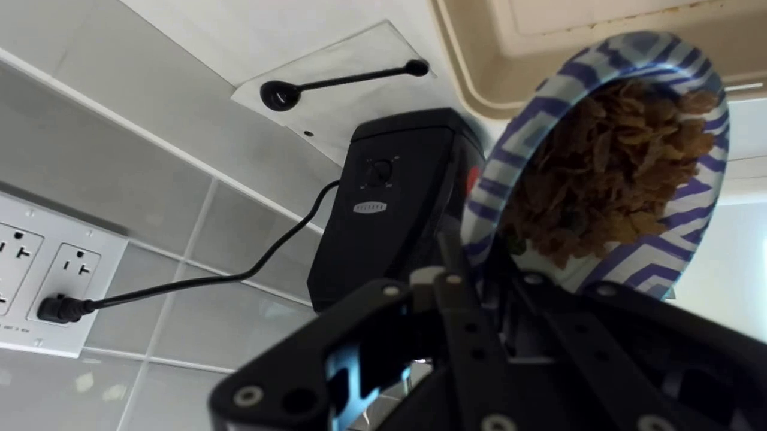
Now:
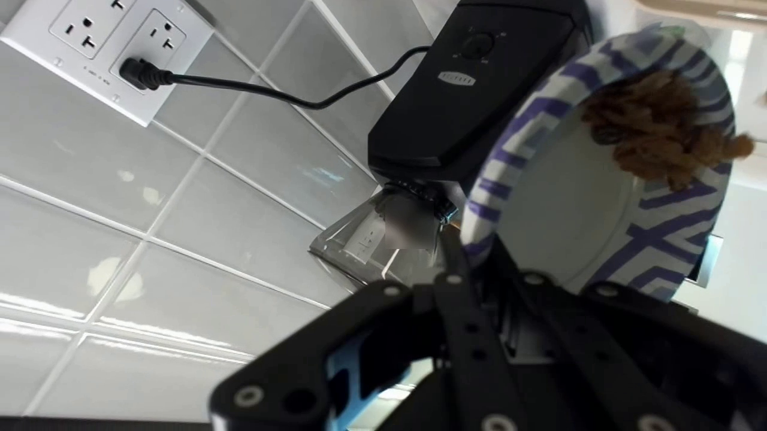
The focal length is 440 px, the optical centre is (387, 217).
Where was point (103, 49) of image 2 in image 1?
[16, 300]
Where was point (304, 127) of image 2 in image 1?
[245, 291]
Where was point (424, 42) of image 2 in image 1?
[335, 177]
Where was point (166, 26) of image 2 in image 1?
[79, 254]
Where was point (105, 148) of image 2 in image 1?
[36, 397]
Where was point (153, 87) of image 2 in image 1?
[75, 319]
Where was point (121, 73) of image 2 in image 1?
[39, 316]
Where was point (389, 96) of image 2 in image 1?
[319, 231]
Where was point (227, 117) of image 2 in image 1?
[163, 313]
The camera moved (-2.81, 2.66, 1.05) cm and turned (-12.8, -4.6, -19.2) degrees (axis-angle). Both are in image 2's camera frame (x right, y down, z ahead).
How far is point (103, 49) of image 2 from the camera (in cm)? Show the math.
In image 1: (16, 300)
Lens distortion: small
Without the rotation = (16, 300) rotated by (12.8, 4.6, 19.2) degrees = (78, 86)
Shift in y = 86 - 49 = 37 px
Pixels from centre = 86 - 217 = -131 px
Depth = (focal length · move down - pixels from centre · move ahead) / shift = (440 · 2.66 - (-131) · 1.05) / 37 = (1170.4 - (-137.55)) / 37 = 1307.95 / 37 = 35.4 cm
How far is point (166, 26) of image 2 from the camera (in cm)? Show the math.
In image 1: (79, 254)
Lens distortion: small
Without the rotation = (79, 254) rotated by (12.8, 4.6, 19.2) degrees = (141, 61)
Shift in y = 61 - 26 = 35 px
Pixels from centre = 61 - 217 = -156 px
Depth = (focal length · move down - pixels from centre · move ahead) / shift = (440 · 2.66 - (-156) · 1.05) / 35 = (1170.4 - (-163.8)) / 35 = 1334.2 / 35 = 38.1 cm
